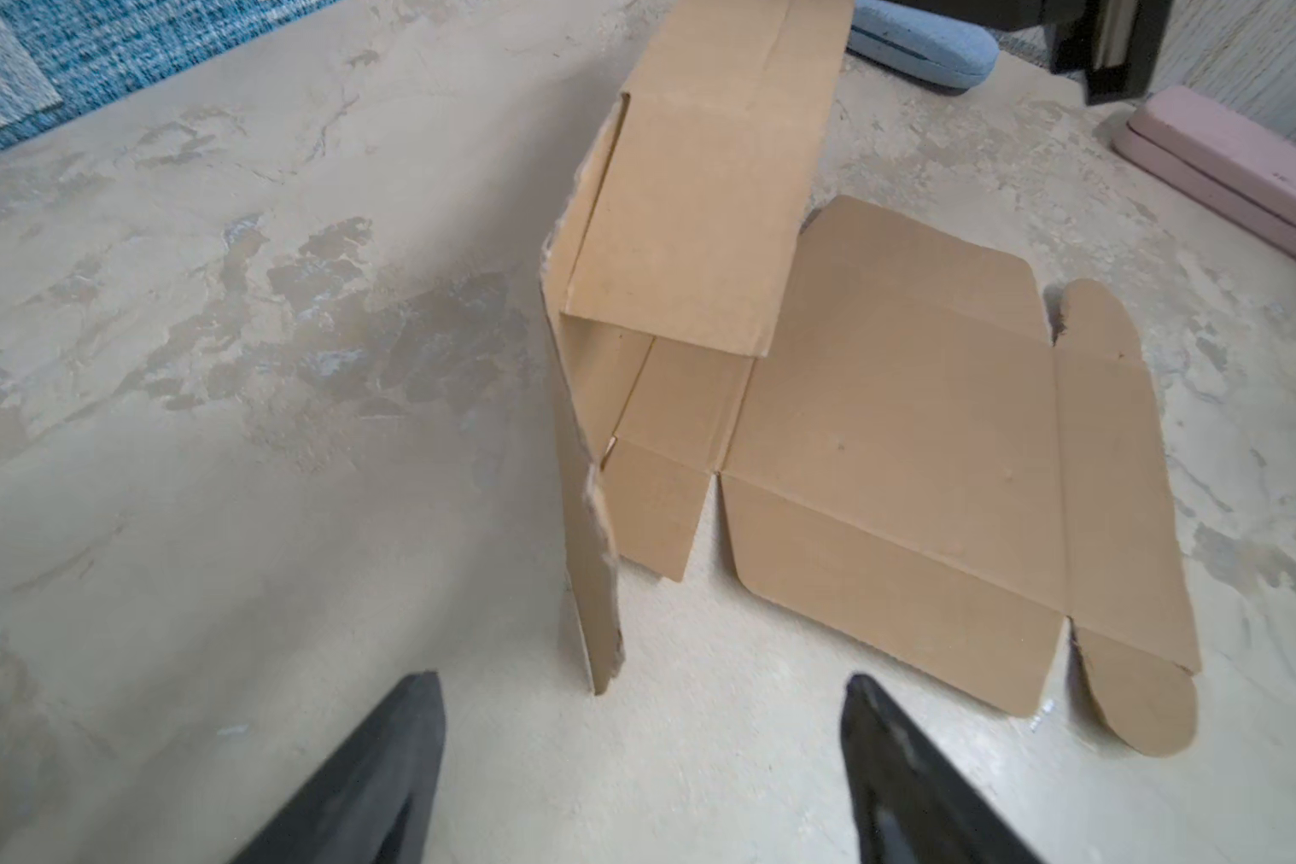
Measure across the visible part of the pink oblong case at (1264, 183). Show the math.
Real span ≈ 6.4 cm
Edge pixels: (1241, 226), (1289, 141)
Span in pixels = √((1289 - 1241)² + (226 - 141)²) = 98 px
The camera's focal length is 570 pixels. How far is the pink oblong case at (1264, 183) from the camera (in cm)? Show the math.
Distance = focal length × real span / span in pixels = 570 × 6.4 / 98 = 37.2 cm
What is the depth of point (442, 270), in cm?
30.2
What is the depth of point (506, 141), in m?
0.363
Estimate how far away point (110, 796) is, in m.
0.178
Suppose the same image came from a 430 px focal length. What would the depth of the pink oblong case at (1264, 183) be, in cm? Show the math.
Distance = focal length × real span / span in pixels = 430 × 6.4 / 98 = 28.1 cm
